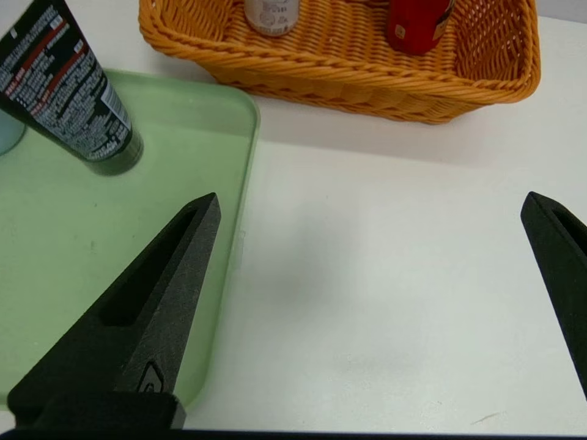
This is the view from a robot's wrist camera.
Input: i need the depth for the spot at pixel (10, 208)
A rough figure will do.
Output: 13 inches.
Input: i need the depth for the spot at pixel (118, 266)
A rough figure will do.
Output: 12 inches.
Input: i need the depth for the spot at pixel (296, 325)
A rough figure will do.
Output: 12 inches.
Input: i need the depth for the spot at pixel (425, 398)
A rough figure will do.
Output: 11 inches.
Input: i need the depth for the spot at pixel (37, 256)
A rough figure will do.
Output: 12 inches.
